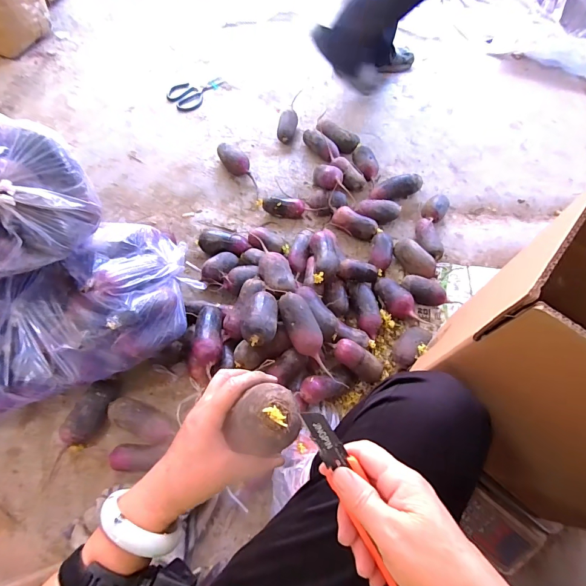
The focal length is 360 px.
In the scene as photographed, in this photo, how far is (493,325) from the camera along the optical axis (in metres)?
0.341

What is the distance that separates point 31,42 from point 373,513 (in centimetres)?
169.4

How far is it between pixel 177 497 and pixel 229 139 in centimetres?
101.4

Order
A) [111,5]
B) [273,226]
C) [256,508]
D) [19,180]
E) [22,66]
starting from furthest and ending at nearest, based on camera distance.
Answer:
[111,5]
[22,66]
[273,226]
[256,508]
[19,180]

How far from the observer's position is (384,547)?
9.09 inches

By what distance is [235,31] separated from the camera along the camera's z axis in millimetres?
1328

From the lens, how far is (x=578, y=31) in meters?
1.421

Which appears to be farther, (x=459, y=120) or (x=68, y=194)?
(x=459, y=120)

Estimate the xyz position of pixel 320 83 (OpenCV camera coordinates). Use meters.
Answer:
(0.091, -0.692, 1.179)

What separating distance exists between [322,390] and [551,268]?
0.456 metres

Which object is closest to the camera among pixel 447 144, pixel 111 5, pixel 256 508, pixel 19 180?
pixel 19 180

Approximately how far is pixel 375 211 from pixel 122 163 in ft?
2.417

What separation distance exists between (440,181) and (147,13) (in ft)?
4.219

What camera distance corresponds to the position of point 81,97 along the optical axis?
1.165 m

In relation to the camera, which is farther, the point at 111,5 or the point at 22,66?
the point at 111,5

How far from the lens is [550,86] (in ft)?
4.080

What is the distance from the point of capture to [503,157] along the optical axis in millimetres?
1071

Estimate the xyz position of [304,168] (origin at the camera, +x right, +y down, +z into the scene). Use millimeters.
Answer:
(34, -362, 1039)

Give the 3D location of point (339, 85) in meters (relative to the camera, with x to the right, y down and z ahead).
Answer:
(0.154, -0.690, 1.183)

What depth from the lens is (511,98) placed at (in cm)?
120.9

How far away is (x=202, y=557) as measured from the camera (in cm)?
63.4

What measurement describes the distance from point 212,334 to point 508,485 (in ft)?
1.914

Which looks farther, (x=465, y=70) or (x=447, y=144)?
(x=465, y=70)
